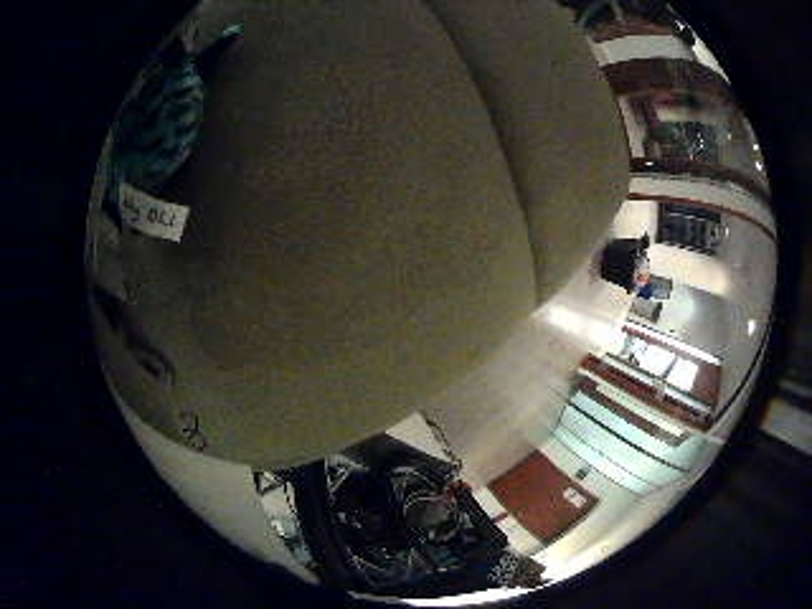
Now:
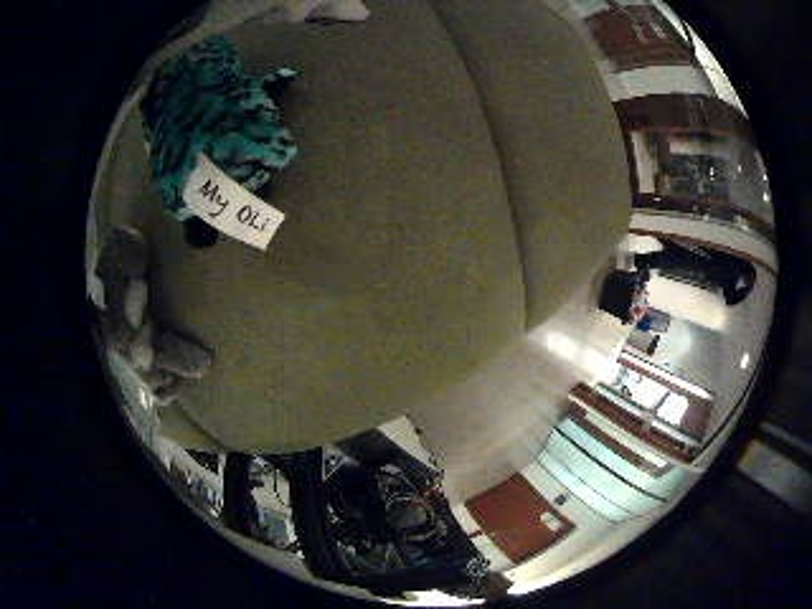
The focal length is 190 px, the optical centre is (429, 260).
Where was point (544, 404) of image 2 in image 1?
[555, 380]
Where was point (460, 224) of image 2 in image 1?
[440, 170]
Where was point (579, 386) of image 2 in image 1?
[588, 359]
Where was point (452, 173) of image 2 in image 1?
[422, 107]
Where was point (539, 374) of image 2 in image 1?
[546, 350]
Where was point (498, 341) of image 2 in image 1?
[507, 322]
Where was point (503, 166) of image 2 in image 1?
[488, 102]
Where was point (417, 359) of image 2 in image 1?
[406, 357]
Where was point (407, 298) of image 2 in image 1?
[377, 277]
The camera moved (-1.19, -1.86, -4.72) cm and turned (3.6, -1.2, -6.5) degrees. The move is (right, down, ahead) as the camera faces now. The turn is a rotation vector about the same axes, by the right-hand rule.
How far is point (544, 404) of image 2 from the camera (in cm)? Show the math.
Match in image 1: (555, 380)
Lens distortion: too large to triangulate
Depth by eye: about 144.8 cm
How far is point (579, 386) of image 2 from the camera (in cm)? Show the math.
Match in image 1: (588, 359)
Lens distortion: too large to triangulate
Depth by eye: about 175.8 cm
